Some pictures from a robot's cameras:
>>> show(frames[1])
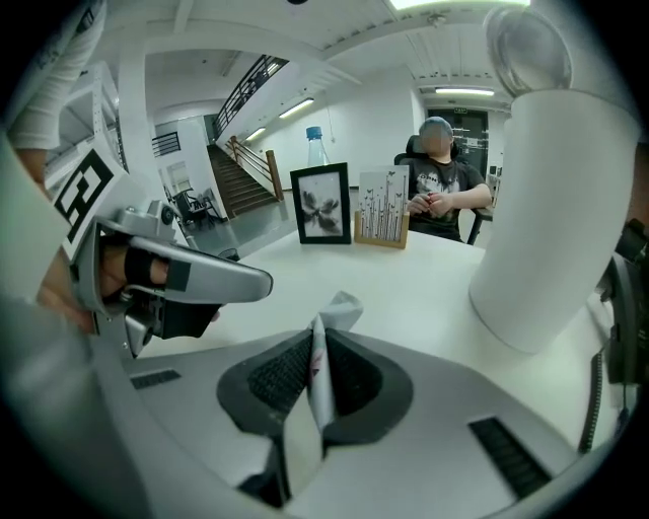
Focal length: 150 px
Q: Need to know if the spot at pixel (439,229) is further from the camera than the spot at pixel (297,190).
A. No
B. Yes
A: B. Yes
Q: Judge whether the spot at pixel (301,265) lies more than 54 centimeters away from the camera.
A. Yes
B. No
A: B. No
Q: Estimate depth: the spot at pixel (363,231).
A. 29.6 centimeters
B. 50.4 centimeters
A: A. 29.6 centimeters
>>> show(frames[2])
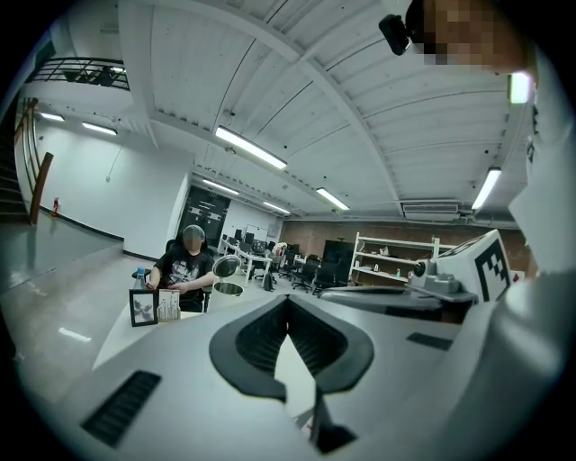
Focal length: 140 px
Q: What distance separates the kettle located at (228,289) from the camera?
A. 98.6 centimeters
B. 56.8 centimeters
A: B. 56.8 centimeters
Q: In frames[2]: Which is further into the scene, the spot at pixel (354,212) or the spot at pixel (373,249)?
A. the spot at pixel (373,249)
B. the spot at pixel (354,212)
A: B. the spot at pixel (354,212)
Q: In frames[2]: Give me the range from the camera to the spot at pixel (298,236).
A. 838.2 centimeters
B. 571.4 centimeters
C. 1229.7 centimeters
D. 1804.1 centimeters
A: B. 571.4 centimeters
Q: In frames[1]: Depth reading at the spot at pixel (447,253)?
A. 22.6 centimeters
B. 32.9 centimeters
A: A. 22.6 centimeters
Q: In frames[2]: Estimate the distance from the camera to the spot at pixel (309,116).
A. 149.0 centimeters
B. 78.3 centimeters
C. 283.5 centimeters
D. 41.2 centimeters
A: A. 149.0 centimeters
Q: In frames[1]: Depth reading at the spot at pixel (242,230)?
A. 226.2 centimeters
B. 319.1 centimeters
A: A. 226.2 centimeters
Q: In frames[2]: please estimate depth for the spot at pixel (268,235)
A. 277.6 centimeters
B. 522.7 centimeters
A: B. 522.7 centimeters
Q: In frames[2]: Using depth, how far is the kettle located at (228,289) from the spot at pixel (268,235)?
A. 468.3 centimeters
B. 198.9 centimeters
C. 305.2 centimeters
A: A. 468.3 centimeters
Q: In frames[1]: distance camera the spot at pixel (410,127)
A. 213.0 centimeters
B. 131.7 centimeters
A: A. 213.0 centimeters
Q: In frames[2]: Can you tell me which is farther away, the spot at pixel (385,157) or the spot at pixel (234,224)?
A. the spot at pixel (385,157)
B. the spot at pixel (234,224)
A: B. the spot at pixel (234,224)
